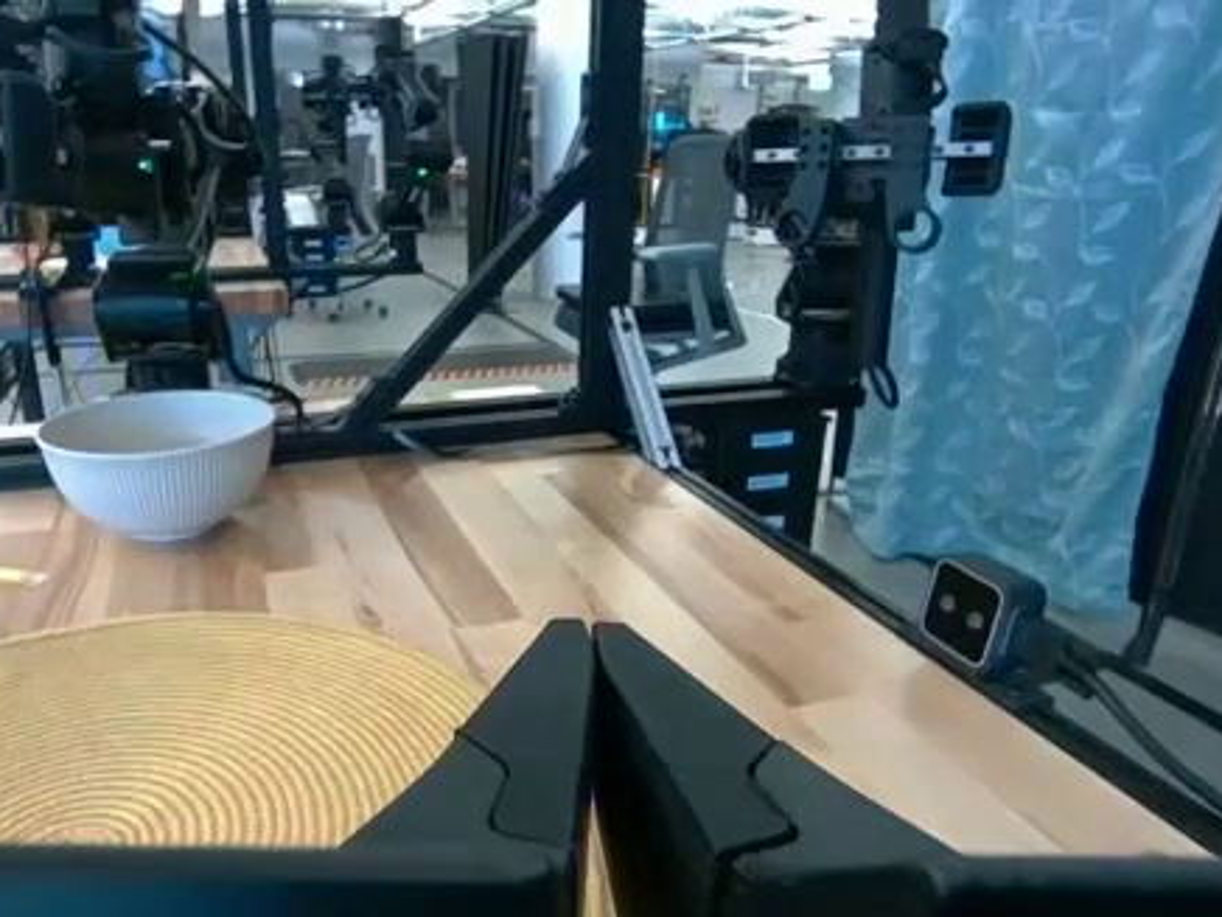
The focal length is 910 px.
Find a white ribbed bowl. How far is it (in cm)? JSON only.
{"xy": [180, 458], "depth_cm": 56.5}
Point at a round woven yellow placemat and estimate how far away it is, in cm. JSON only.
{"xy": [197, 727], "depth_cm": 39.9}
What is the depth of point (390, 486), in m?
0.70
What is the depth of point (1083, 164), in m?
2.08
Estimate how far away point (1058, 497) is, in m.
2.31
